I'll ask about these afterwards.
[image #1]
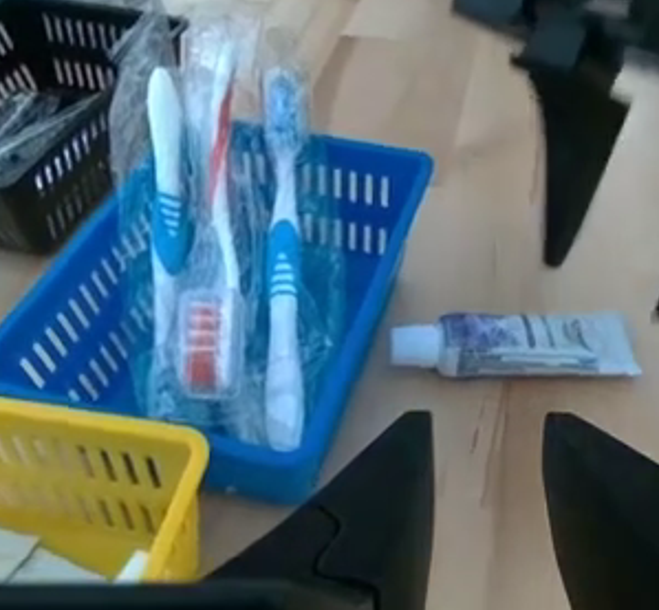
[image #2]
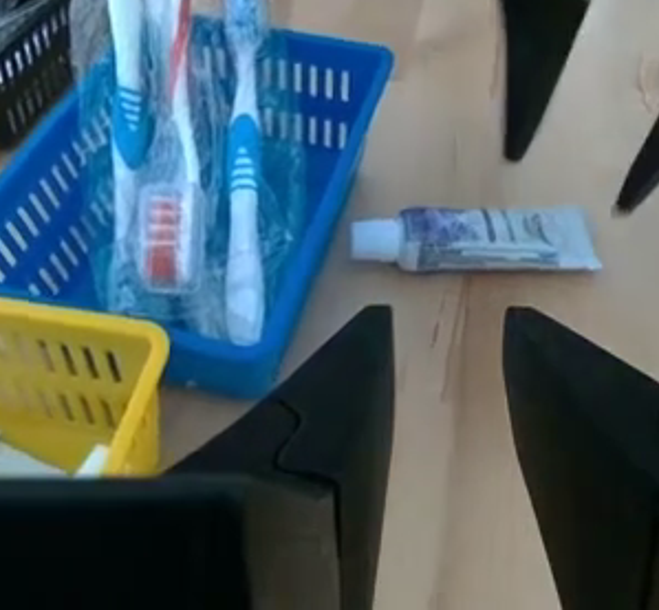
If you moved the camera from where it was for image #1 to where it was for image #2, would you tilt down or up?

down

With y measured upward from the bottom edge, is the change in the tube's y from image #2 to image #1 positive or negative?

negative

